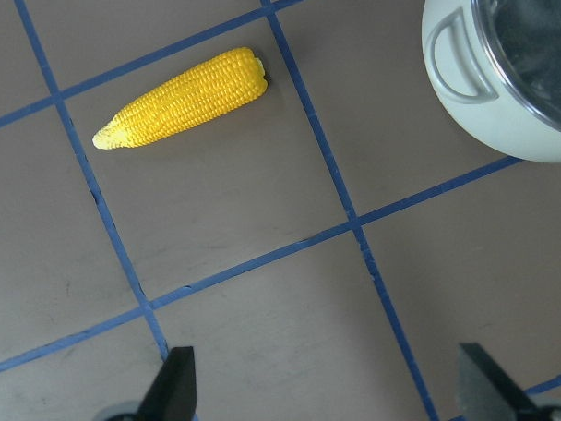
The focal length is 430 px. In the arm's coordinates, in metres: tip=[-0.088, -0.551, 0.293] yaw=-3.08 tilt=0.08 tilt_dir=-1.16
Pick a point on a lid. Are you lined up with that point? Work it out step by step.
Lid: at (527, 17)
Going straight down, the gripper lands at: (308, 246)
Offset right in the image ≈ 0.201 m
Offset up in the image ≈ 0.215 m
Image right, in the arm's axes = (cos(yaw), sin(yaw)) = (cos(-3.08), sin(-3.08)) = (-0.998, -0.062)
Image up, in the arm's axes = (-sin(yaw), cos(yaw)) = (0.062, -0.998)
Move = offset right * image right + offset up * image up = 0.201 * (-0.998, -0.062) + 0.215 * (0.062, -0.998) = (-0.187, -0.227) m
Target = tip + move = (-0.088, -0.551) + (-0.187, -0.227) = (-0.275, -0.778) m
Distance to move = sqrt((-0.187)^2 + (-0.227)^2) = 0.294 m
Lined up (within 0.02 m)? 0.294 >= 0.02, so no
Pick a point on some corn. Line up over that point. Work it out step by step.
Corn: at (227, 81)
Going straight down, the gripper lands at: (308, 246)
Offset right in the image ≈ -0.074 m
Offset up in the image ≈ 0.162 m
Image right, in the arm's axes = (cos(yaw), sin(yaw)) = (cos(-3.08), sin(-3.08)) = (-0.998, -0.062)
Image up, in the arm's axes = (-sin(yaw), cos(yaw)) = (0.062, -0.998)
Move = offset right * image right + offset up * image up = -0.074 * (-0.998, -0.062) + 0.162 * (0.062, -0.998) = (0.084, -0.157) m
Target = tip + move = (-0.088, -0.551) + (0.084, -0.157) = (-0.004, -0.708) m
Distance to move = sqrt(0.084^2 + (-0.157)^2) = 0.178 m
Already lined up (within 0.02 m)? 0.178 >= 0.02, so no
